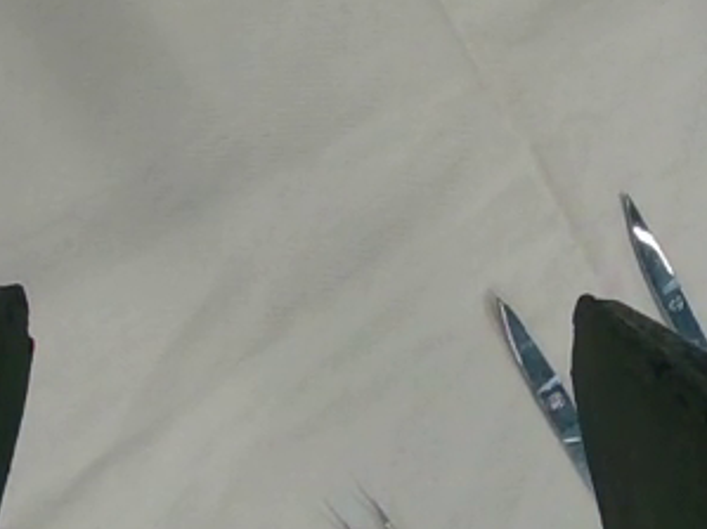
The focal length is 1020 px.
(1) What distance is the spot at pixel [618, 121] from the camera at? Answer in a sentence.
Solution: Seen from the camera, the spot at pixel [618, 121] lies at a depth of 13.2 in.
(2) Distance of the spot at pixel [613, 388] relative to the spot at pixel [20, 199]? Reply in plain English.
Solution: Straight-line distance, the spot at pixel [20, 199] to the spot at pixel [613, 388]: 7.5 in.
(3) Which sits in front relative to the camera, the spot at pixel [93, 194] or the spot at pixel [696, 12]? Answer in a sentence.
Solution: Looking at the spot at pixel [93, 194] and the spot at pixel [696, 12], what sits nearer the lens is the spot at pixel [93, 194].
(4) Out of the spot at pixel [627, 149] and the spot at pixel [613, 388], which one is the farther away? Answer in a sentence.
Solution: Of the spot at pixel [627, 149] and the spot at pixel [613, 388], the one sitting further away is the spot at pixel [627, 149].
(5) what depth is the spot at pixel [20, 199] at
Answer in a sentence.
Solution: In camera coordinates, the spot at pixel [20, 199] has a depth of 10.7 in.
